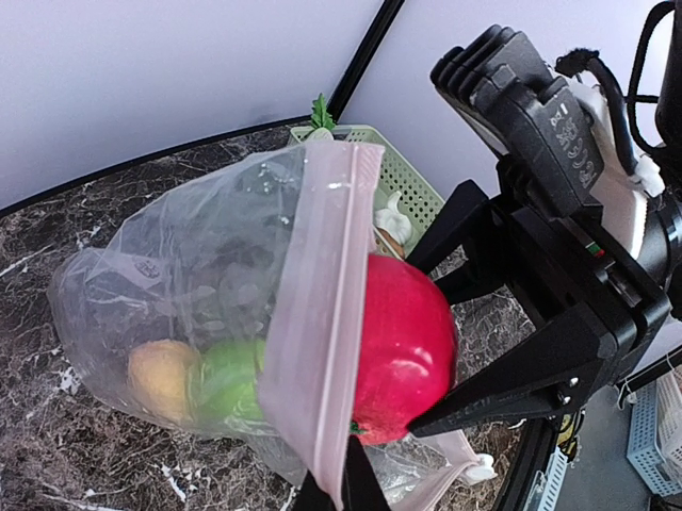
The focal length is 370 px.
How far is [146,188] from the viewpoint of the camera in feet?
1.526

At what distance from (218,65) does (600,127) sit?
0.569m

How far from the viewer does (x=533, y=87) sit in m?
0.066

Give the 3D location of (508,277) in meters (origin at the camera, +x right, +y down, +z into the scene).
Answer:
(0.091, 0.010, 0.173)

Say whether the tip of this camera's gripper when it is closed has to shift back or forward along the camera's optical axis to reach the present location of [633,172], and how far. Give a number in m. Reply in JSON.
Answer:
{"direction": "back", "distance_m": 0.020}

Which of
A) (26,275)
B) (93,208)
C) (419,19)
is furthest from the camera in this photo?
(419,19)

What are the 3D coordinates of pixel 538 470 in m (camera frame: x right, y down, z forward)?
(0.321, 0.330, 0.437)

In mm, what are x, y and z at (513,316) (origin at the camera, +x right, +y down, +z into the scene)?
(352, 115, 643)

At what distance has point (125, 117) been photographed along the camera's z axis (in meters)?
0.441

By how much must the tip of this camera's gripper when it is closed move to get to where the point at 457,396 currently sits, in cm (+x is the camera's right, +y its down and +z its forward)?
(4.1, -0.6, 2.3)

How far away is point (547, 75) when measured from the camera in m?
0.064

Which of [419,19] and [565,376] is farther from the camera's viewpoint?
[419,19]

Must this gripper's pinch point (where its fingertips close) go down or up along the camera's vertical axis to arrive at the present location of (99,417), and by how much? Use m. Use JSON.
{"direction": "down", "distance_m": 0.098}

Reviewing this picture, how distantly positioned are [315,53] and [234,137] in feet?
0.799

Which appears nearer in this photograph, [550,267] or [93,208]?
[550,267]

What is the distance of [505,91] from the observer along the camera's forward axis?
0.216 feet

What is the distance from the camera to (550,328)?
10.3 centimetres

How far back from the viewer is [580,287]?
0.334ft

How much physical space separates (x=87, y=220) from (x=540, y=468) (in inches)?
29.26

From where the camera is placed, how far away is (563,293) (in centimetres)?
11.4

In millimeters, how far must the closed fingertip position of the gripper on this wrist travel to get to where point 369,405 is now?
25

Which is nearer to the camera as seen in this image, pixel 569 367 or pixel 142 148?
pixel 569 367

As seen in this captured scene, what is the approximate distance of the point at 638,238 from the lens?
9.4 cm

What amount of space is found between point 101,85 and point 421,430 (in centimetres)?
50.2

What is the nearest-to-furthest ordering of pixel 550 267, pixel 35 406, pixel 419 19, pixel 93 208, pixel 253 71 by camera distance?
pixel 550 267
pixel 35 406
pixel 93 208
pixel 253 71
pixel 419 19

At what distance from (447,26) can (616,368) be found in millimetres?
757

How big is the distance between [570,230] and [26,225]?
20.73 inches
